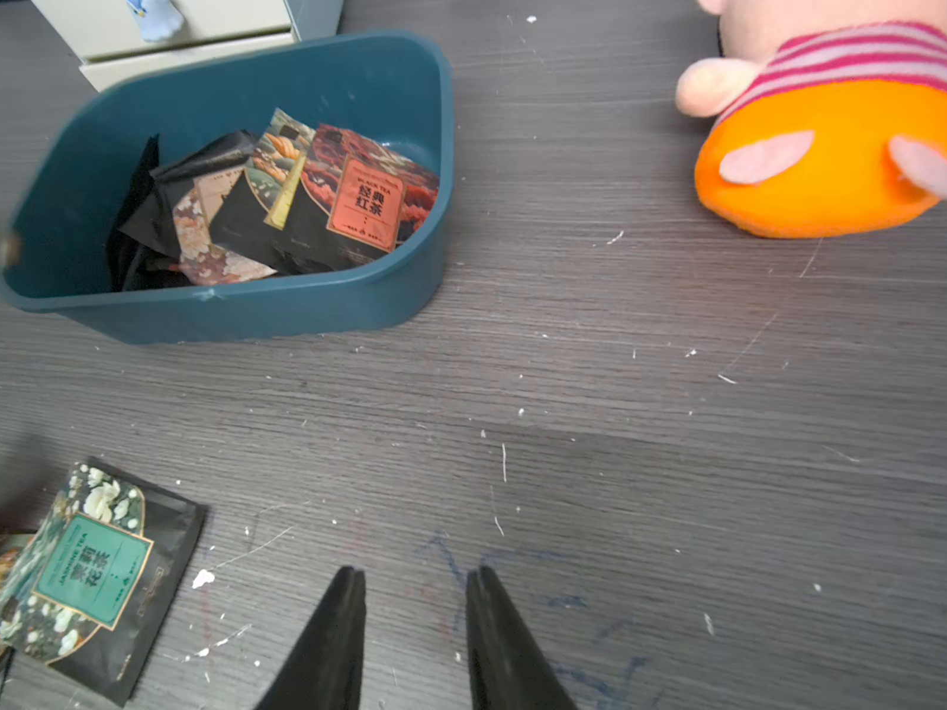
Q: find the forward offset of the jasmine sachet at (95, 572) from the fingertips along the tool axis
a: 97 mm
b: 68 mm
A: b
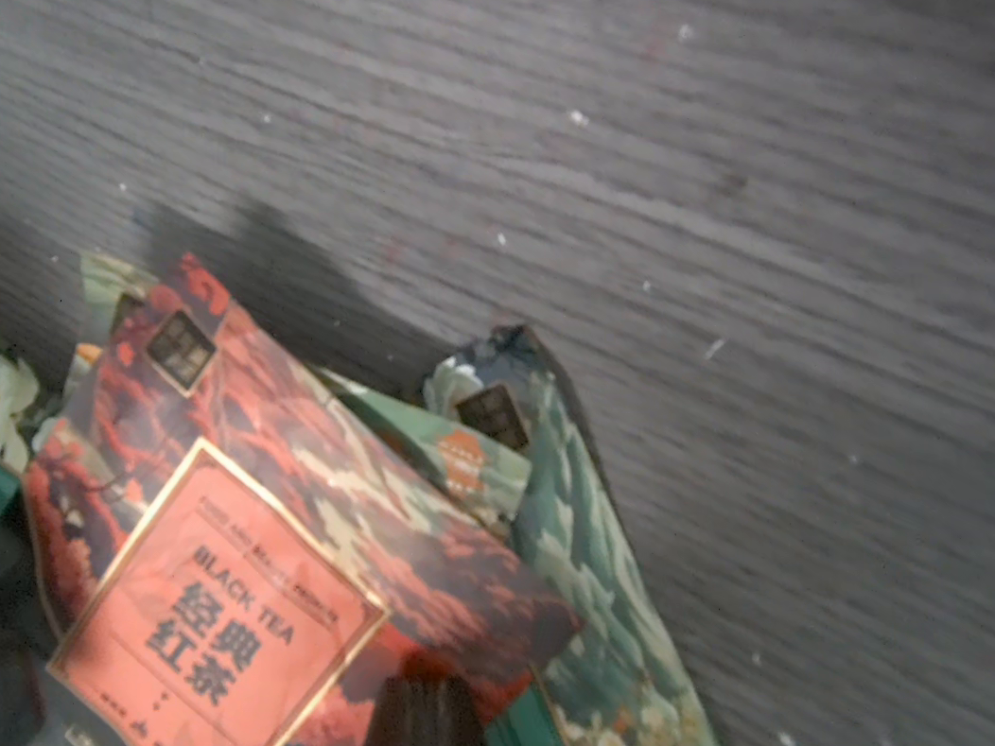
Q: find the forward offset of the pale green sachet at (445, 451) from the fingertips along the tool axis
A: 13 mm.
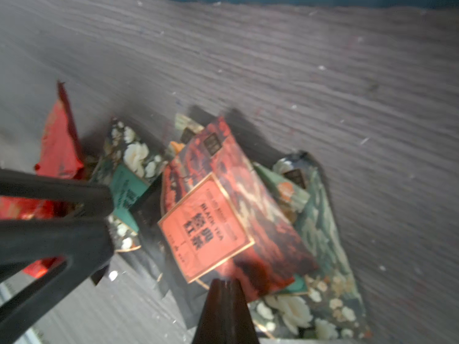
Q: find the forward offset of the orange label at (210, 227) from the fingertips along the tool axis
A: 14 mm.
